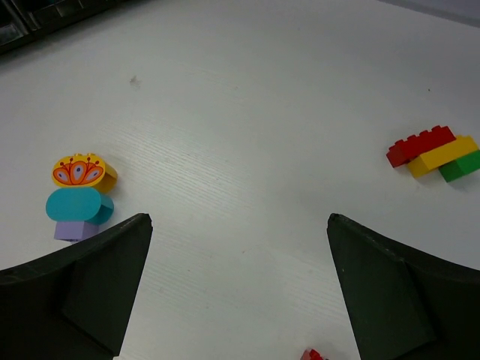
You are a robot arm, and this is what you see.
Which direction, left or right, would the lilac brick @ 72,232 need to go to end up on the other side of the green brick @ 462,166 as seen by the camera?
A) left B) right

B)

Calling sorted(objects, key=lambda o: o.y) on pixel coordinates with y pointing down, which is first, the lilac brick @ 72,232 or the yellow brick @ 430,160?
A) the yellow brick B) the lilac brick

A)

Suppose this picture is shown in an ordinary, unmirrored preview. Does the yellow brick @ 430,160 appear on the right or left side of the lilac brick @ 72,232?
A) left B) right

B)

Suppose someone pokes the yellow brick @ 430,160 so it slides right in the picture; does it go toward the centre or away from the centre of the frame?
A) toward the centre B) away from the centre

B)

